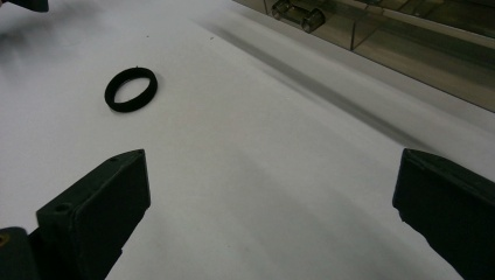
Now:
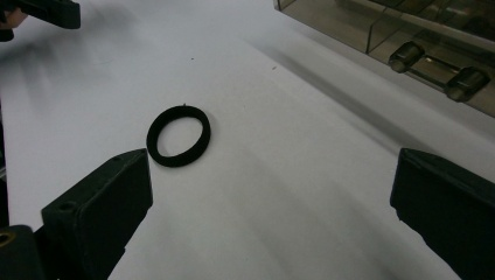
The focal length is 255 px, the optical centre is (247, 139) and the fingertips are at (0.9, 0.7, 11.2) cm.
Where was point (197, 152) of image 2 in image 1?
[145, 99]
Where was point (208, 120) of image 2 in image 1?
[155, 77]
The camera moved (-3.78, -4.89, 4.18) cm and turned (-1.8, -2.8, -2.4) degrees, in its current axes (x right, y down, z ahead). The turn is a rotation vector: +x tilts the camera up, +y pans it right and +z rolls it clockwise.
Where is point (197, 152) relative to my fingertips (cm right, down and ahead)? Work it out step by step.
Same point in image 1: (145, 99)
Lens distortion: small
With the camera's turn undone = (145, 99) rotated by (1.8, 2.8, 2.4) degrees = (161, 88)
Disparity in y = 88 - 152 = -64 px
Pixels from centre = 88 - 139 = -51 px
Depth = (focal length * move down - pixels from centre * move ahead) / disparity = (255 * (-4.89) - (-51) * 4.18) / (-64) = (-1246.95 - (-213.18)) / (-64) = -1033.77 / (-64) = 16.2 cm
Right of the camera = (x - centre x) * depth / focal length = (197 - 247) * 16.2 / 255 = -3.2 cm
Down from the camera = (y - centre y) * depth / focal length = (152 - 139) * 16.2 / 255 = 0.8 cm
Offset = (right, down, depth) - fingertips = (-3.2, 0.8, 16.2) - (0.9, 0.7, 11.2) = (-4.1, 0.1, 5.0) cm
Would the fingertips close on that exact spot? no
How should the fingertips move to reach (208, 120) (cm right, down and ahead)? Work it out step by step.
Same point in image 1: (155, 77)
Lens distortion: small
With the camera's turn undone = (155, 77) rotated by (1.8, 2.8, 2.4) degrees = (171, 66)
Disparity in y = 66 - 120 = -54 px
Pixels from centre = 66 - 139 = -73 px
Depth = (focal length * move down - pixels from centre * move ahead) / disparity = (255 * (-4.89) - (-73) * 4.18) / (-54) = (-1246.95 - (-305.14)) / (-54) = -941.81 / (-54) = 17.4 cm
Right of the camera = (x - centre x) * depth / focal length = (208 - 247) * 17.4 / 255 = -2.7 cm
Down from the camera = (y - centre y) * depth / focal length = (120 - 139) * 17.4 / 255 = -1.3 cm
Offset = (right, down, depth) - fingertips = (-2.7, -1.3, 17.4) - (0.9, 0.7, 11.2) = (-3.6, -2.0, 6.2) cm
Would the fingertips close on that exact spot? no
